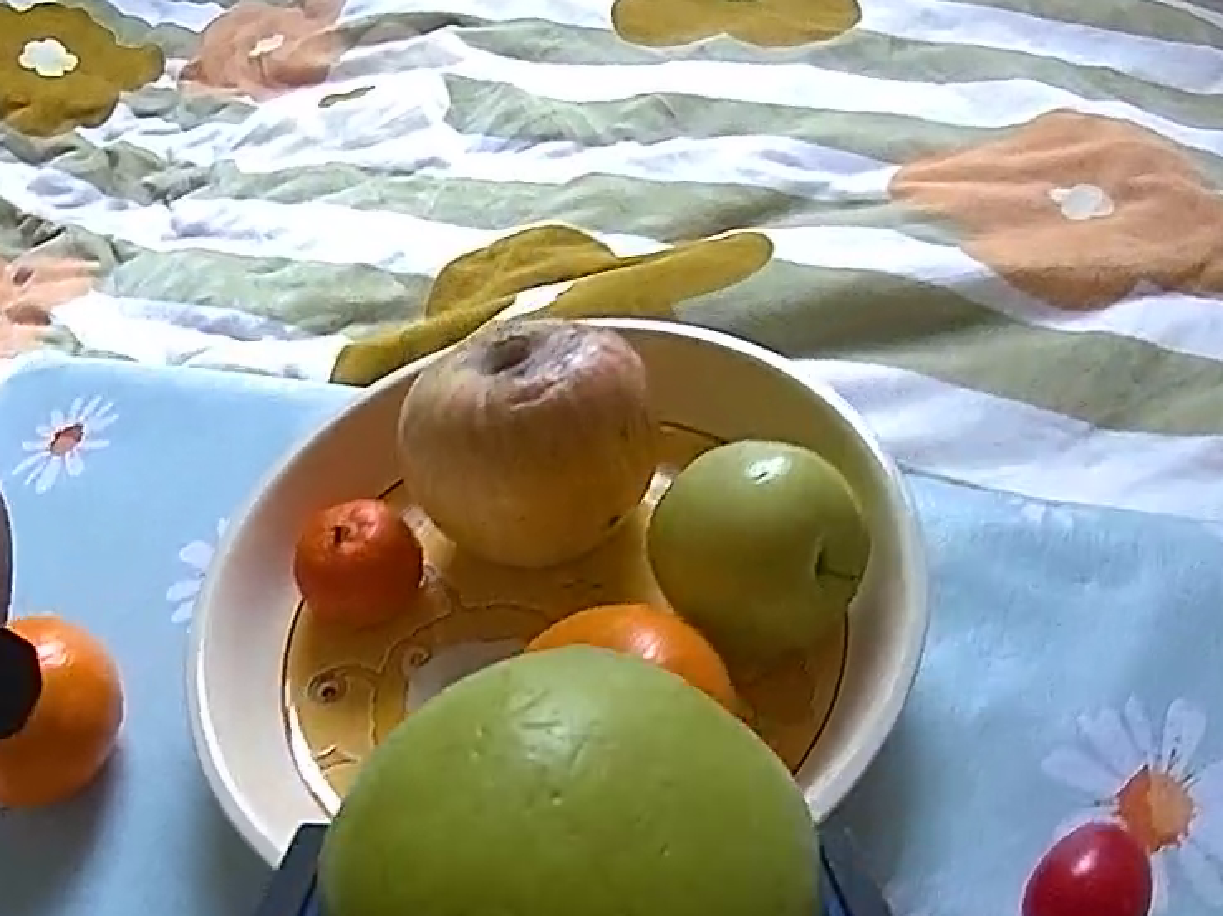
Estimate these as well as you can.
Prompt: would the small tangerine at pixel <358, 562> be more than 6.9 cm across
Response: No.

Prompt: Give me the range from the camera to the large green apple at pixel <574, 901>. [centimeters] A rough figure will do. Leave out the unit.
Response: 8

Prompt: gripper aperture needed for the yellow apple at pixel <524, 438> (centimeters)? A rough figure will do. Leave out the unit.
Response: 7

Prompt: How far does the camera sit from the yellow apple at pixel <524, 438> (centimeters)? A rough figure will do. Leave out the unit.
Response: 25

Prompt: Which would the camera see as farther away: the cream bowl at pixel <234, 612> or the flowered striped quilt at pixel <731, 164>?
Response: flowered striped quilt

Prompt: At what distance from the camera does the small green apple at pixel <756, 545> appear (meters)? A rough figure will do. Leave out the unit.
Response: 0.24

